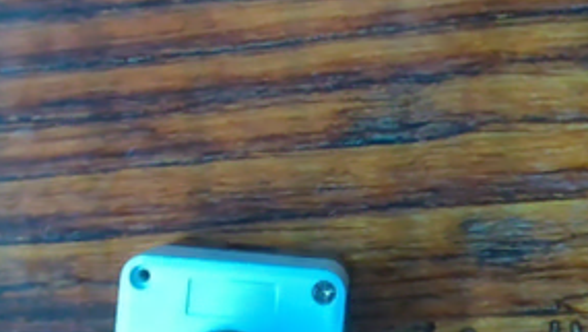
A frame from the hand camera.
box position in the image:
(234, 310)
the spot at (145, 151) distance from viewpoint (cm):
36.6
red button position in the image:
No red button visible
